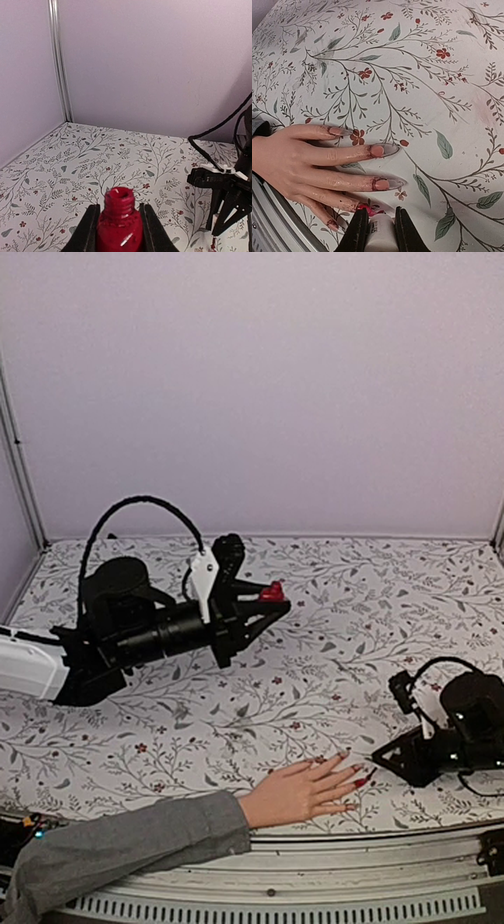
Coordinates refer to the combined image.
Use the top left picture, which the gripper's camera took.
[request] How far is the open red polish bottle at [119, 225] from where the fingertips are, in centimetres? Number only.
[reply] 2.9
